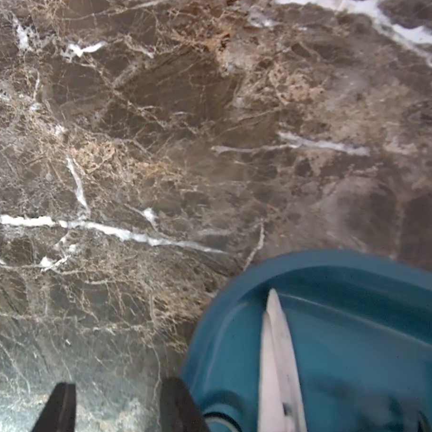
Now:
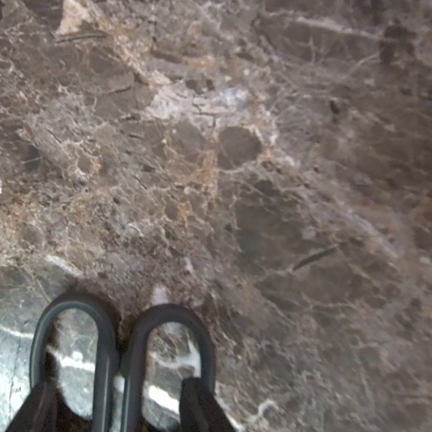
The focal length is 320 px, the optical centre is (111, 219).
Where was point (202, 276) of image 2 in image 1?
out of view
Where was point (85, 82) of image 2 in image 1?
out of view
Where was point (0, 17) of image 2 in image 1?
out of view
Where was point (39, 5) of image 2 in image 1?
out of view
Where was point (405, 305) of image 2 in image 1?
[17, 120]
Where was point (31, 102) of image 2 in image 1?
out of view
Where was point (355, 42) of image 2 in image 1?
out of view
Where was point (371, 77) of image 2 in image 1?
out of view
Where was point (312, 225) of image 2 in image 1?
out of view
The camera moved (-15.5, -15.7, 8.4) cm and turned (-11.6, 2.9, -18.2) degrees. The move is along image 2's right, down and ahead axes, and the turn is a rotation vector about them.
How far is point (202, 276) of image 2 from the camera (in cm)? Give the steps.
In image 1: out of view, so can't triangulate
Estimated depth ≈ 12.8 cm
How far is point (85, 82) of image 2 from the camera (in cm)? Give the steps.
In image 1: out of view, so can't triangulate
Estimated depth ≈ 13.5 cm
